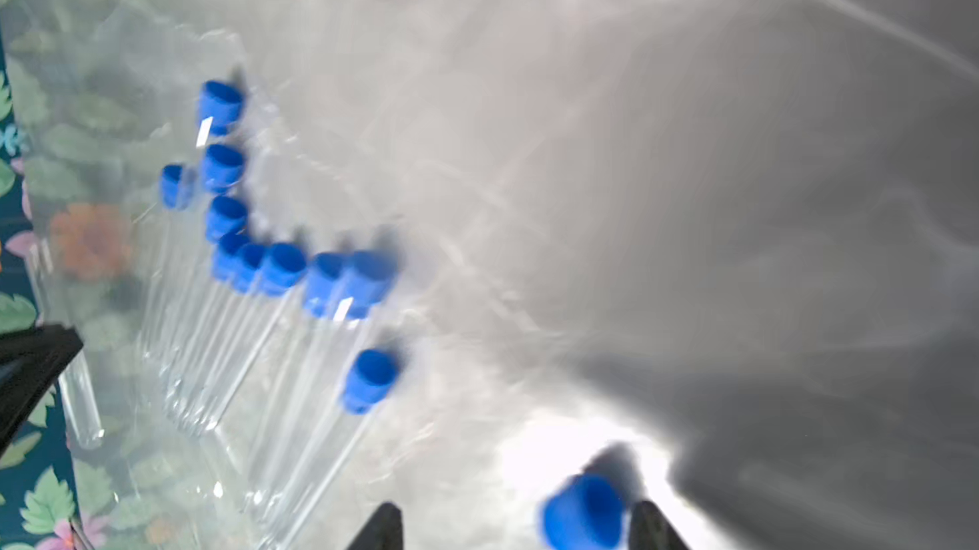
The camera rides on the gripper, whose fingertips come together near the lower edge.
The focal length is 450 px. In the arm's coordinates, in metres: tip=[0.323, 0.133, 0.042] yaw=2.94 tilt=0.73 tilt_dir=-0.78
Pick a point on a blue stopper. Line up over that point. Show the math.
Blue stopper: pixel (582, 522)
Going straight down, the gripper lands at: (561, 479)
Offset right in the picture ≈ 0.009 m
Offset up in the picture ≈ -0.004 m
Picture right, in the arm's axes = (cos(yaw), sin(yaw)) = (cos(2.94), sin(2.94)) = (-0.980, 0.200)
Picture up, in the arm's axes = (-sin(yaw), cos(yaw)) = (-0.200, -0.980)
Move = offset right × picture right + offset up × picture up = 0.009 × (-0.980, 0.200) + (-0.004) × (-0.200, -0.980) = (-0.008, 0.006) m
Goal = tip + move = (0.323, 0.133) + (-0.008, 0.006) = (0.315, 0.139) m
Distance to move = √((-0.008)² + 0.006²) = 0.010 m
Already lined up (within 0.02 m)? 0.010 < 0.02, so yes
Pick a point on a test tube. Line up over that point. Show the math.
Test tube: pixel (302, 494)
Going straight down, the gripper lands at: (561, 479)
Offset right in the picture ≈ -0.142 m
Offset up in the picture ≈ -0.059 m
Picture right, in the arm's axes = (cos(yaw), sin(yaw)) = (cos(2.94), sin(2.94)) = (-0.980, 0.200)
Picture up, in the arm's axes = (-sin(yaw), cos(yaw)) = (-0.200, -0.980)
Move = offset right × picture right + offset up × picture up = -0.142 × (-0.980, 0.200) + (-0.059) × (-0.200, -0.980) = (0.151, 0.029) m
Goal = tip + move = (0.323, 0.133) + (0.151, 0.029) = (0.474, 0.162) m
Distance to move = √(0.151² + 0.029²) = 0.154 m
Already lined up (within 0.02 m)? 0.154 ≥ 0.02, so no
